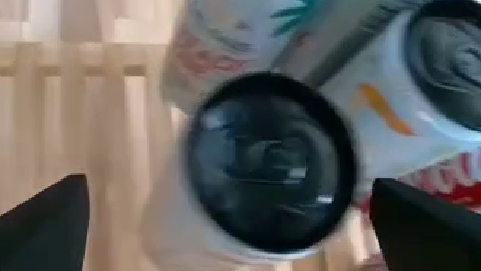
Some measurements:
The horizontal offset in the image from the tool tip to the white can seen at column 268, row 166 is 0.3 inches to the right.
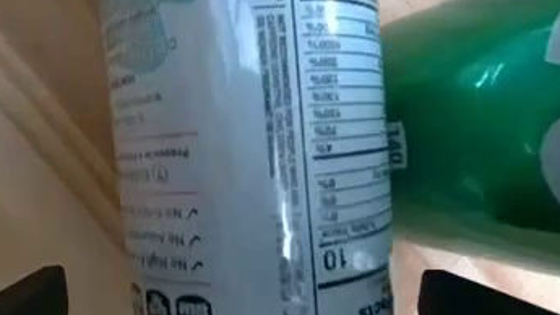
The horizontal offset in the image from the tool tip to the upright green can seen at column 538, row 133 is 1.6 inches to the right.
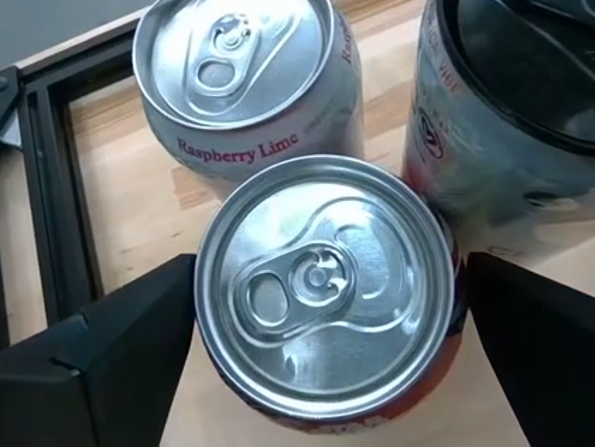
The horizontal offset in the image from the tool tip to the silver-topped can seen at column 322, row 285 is 0.2 inches to the left.
